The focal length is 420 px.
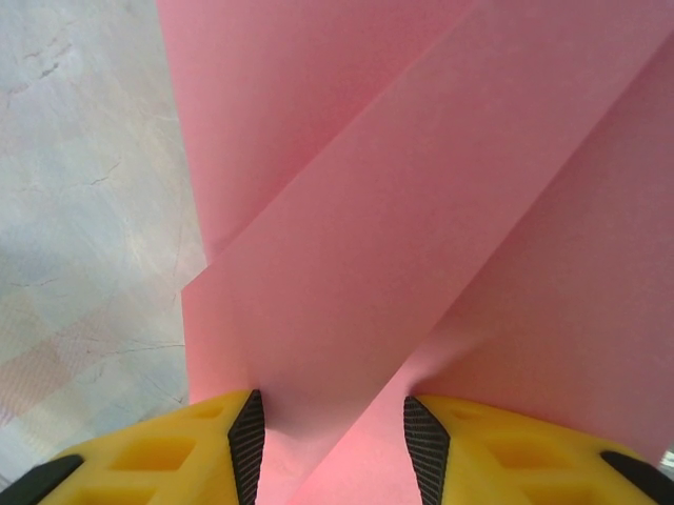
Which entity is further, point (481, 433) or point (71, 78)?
point (71, 78)

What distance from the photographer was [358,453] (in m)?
0.101

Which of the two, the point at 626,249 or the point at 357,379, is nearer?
the point at 626,249

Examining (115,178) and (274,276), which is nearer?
(274,276)

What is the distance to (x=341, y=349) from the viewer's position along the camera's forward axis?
7.9 cm

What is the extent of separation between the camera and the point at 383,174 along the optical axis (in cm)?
6.3

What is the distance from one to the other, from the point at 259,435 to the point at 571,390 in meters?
0.062

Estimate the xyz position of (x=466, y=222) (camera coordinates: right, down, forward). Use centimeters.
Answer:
(2.0, -0.5, 6.2)

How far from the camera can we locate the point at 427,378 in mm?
83

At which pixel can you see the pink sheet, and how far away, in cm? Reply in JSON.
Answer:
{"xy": [421, 210], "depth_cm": 6.4}

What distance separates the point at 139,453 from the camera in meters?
0.067

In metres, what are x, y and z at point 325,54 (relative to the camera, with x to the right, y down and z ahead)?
(-0.001, -0.030, 0.062)

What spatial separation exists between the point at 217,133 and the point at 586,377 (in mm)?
77

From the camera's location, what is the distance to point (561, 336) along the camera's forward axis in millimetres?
66

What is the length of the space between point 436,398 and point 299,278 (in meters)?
0.037

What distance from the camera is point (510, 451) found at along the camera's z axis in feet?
0.225

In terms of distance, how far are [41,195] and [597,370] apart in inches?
5.90

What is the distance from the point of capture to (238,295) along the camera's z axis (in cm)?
8.2
